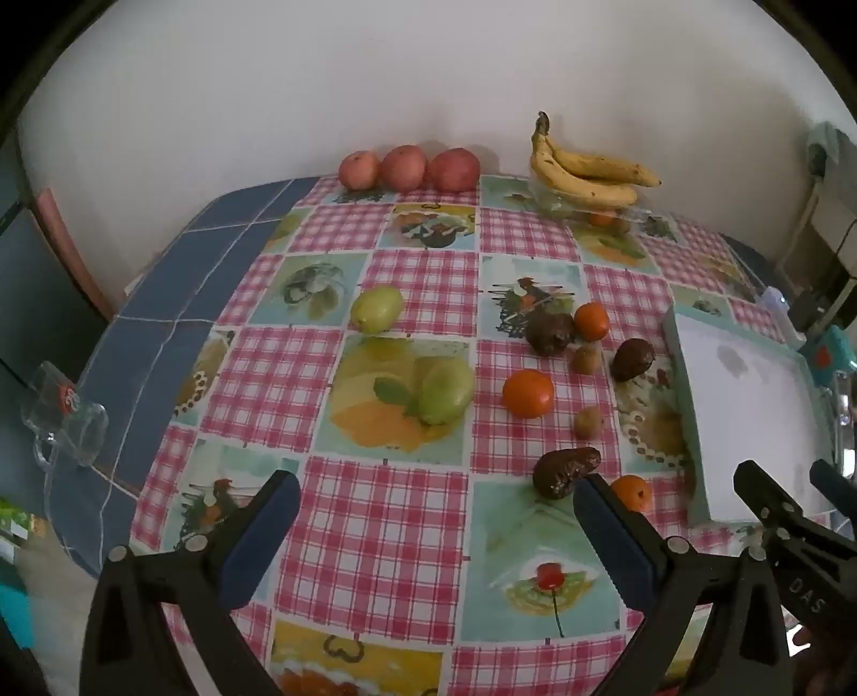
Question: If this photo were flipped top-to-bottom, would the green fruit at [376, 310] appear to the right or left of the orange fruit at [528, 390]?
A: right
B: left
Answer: B

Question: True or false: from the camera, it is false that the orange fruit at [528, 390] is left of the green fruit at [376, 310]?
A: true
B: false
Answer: A

